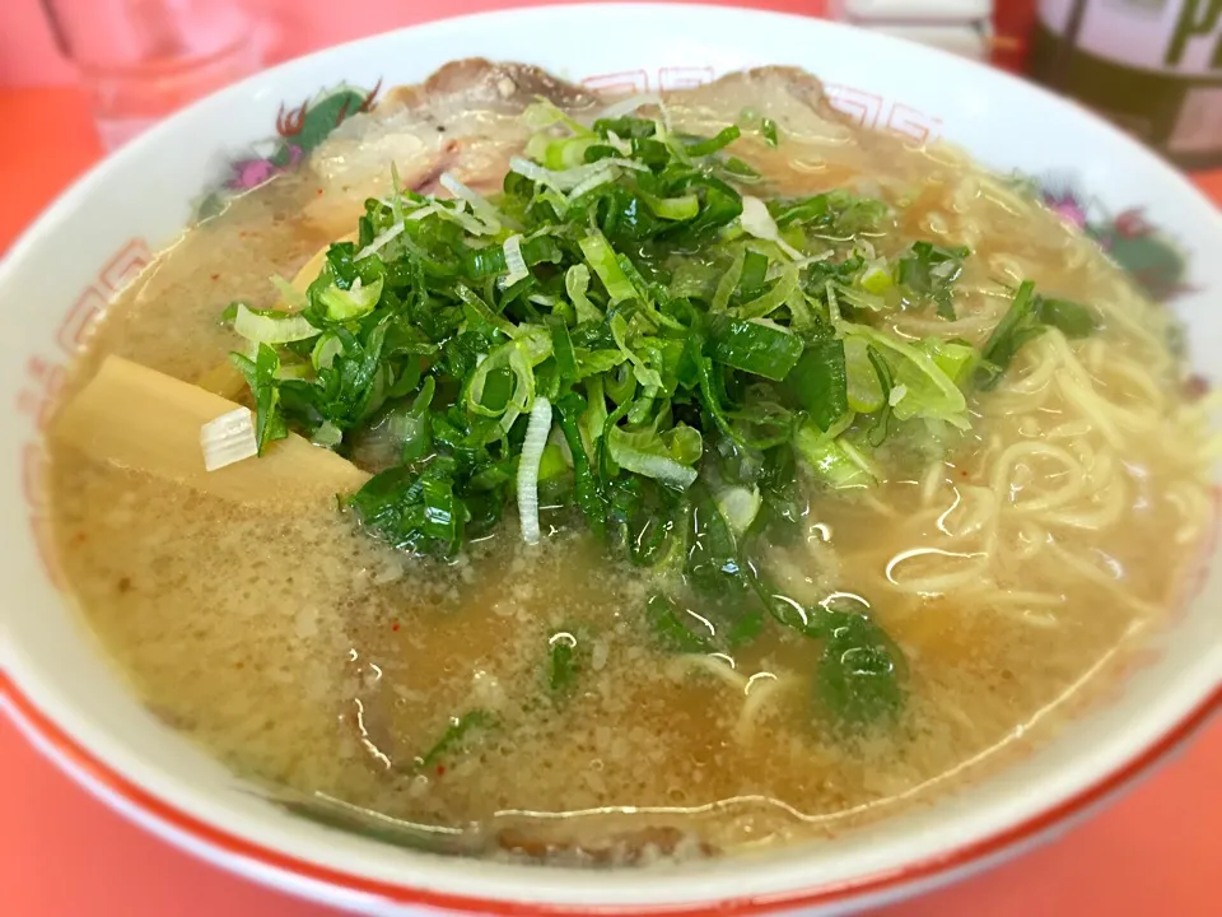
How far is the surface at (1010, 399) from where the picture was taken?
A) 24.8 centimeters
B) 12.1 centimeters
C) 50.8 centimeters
A
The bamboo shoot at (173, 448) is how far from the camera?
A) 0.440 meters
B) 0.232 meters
B
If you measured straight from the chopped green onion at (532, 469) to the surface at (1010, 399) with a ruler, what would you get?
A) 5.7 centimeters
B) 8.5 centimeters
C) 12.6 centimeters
B
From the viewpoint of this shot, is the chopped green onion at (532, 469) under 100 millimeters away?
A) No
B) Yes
A
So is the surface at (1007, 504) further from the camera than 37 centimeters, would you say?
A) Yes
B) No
B
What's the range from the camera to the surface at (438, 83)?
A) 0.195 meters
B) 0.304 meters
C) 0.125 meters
B
